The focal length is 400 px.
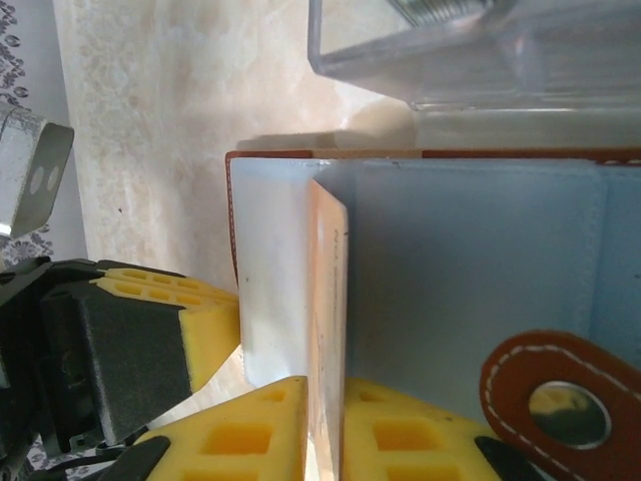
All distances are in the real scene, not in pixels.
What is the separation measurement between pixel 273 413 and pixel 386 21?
0.096 m

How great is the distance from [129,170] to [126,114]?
4.3cm

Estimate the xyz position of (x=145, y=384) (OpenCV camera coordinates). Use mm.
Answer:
(-66, 53, 148)

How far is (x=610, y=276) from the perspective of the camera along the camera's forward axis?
6.3cm

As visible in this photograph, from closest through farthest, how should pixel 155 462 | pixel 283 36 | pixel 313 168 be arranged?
1. pixel 155 462
2. pixel 313 168
3. pixel 283 36

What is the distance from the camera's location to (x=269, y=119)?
0.486ft

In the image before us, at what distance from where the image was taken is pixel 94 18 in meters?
0.323

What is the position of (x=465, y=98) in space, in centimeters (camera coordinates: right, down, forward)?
(3.2, -3.2, 8.7)

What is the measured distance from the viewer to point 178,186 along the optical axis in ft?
0.758

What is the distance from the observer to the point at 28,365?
5.21 inches

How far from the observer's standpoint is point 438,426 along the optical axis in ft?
0.222

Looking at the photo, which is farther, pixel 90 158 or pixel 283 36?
pixel 90 158

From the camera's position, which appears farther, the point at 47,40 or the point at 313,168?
the point at 47,40

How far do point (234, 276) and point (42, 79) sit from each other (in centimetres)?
51.0

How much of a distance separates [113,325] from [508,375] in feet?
0.426

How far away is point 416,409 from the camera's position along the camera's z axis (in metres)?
0.072

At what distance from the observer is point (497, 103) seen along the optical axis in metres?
0.083
